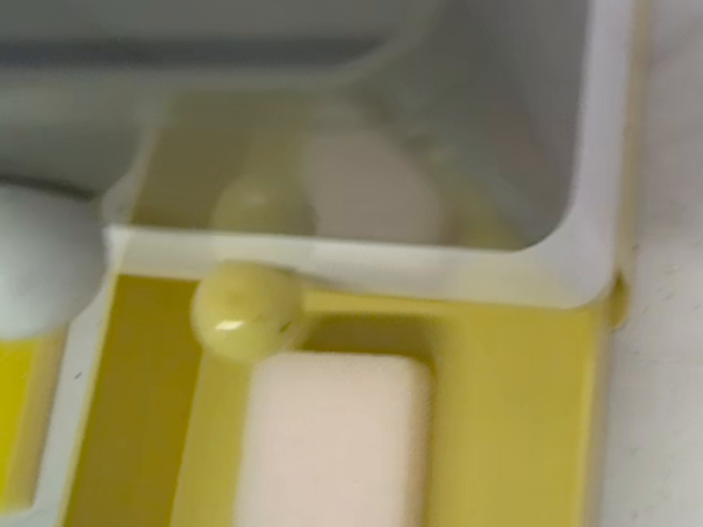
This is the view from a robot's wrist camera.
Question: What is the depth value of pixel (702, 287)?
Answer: The estimated depth of pixel (702, 287) from the camera is 23.6 centimetres.

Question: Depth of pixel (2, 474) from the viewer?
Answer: The distance from the camera to pixel (2, 474) is 36.1 centimetres.

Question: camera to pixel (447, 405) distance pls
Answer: Relative to the camera, pixel (447, 405) sits at a depth of 27.4 centimetres.

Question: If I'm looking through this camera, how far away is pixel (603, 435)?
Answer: In camera coordinates, pixel (603, 435) has a depth of 24.3 centimetres.

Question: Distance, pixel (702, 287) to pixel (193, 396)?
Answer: In the real scene, pixel (702, 287) and pixel (193, 396) are separated by 23.3 centimetres, point to point.

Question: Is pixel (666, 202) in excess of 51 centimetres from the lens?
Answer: no

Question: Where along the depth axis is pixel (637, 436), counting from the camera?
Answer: From the viewpoint of this photo, pixel (637, 436) is 23.8 centimetres away.

